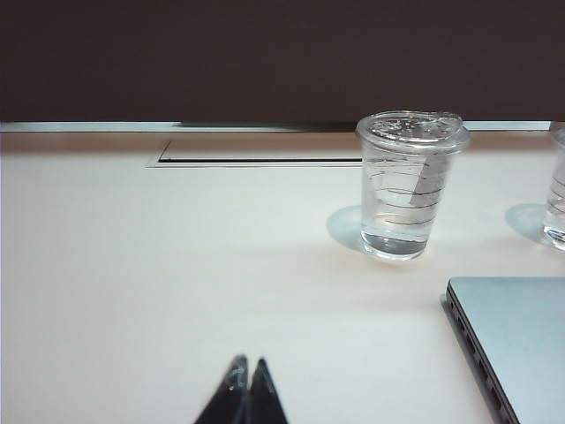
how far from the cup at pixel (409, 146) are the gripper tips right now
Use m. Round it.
0.27 meters.
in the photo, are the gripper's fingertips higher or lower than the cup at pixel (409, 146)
Lower.
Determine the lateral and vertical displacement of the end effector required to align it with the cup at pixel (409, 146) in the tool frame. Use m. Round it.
Right by 0.10 meters; down by 0.03 meters.
